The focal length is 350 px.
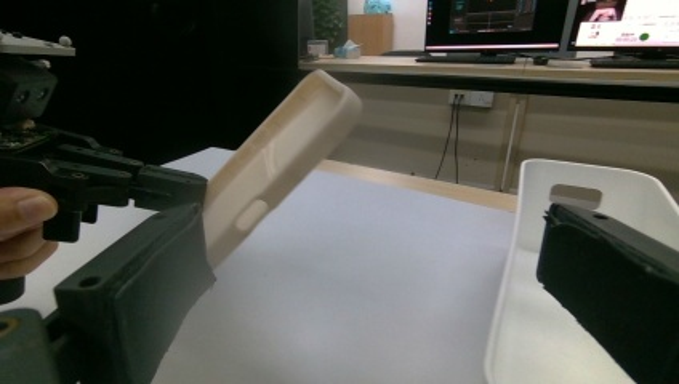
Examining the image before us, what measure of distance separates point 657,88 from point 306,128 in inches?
42.46

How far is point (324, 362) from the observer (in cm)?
24.1

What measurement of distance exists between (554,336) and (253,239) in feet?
0.954

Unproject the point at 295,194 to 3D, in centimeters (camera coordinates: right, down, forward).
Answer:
(-6.1, 0.5, 48.8)

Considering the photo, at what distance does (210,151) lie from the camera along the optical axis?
670 mm

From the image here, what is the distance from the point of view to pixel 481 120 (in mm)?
1440

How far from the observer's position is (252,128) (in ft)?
5.275

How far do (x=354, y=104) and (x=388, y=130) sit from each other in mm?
1549

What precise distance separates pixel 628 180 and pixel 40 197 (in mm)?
411

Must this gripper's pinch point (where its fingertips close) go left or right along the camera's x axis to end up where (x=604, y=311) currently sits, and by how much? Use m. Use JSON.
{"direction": "right", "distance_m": 0.049}

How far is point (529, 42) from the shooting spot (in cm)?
153.3

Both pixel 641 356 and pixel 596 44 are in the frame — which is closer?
pixel 641 356

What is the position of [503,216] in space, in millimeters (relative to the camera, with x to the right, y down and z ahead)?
(196, 31, 413)

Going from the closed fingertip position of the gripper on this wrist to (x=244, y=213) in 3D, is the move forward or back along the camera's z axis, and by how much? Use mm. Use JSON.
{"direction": "forward", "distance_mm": 43}

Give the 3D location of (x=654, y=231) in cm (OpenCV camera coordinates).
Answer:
(22.7, 2.9, 24.9)

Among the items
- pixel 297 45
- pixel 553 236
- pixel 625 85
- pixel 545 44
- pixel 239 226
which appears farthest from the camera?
pixel 545 44

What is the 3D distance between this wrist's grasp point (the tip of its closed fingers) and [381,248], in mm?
258

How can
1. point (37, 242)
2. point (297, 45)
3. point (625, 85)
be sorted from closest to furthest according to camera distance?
point (37, 242), point (625, 85), point (297, 45)

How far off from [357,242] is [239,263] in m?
0.124

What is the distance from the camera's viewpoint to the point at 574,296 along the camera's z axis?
8.4cm

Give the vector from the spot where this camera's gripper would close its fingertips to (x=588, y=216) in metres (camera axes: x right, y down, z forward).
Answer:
(0.051, 0.000, -0.030)

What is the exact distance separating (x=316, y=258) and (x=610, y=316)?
0.292m

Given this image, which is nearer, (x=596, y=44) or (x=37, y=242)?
(x=37, y=242)

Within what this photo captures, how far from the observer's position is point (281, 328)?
26.9 centimetres

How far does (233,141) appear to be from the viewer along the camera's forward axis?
5.535ft

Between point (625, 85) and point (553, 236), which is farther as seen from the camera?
point (625, 85)

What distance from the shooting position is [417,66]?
1438 millimetres
